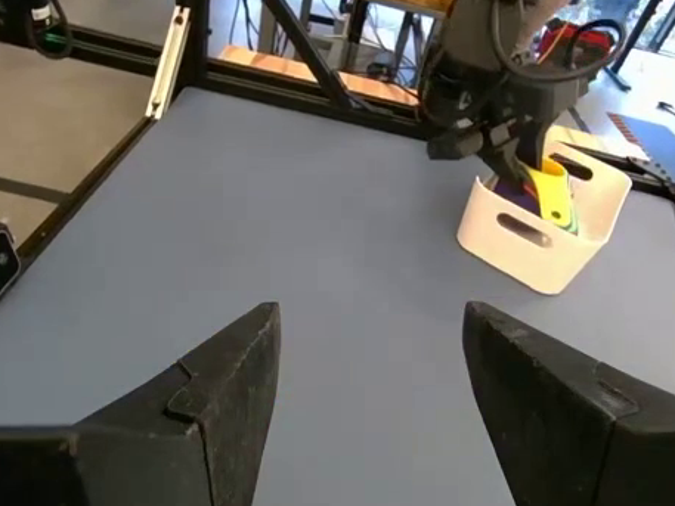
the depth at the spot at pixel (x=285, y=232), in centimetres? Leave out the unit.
48.4
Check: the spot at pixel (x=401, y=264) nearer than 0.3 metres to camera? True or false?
false
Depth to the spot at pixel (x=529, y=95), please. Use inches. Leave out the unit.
17.2
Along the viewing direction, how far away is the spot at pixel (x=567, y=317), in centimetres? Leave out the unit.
47.3
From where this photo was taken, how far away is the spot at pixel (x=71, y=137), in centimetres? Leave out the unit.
192.7
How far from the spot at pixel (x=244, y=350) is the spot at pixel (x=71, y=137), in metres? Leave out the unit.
2.174
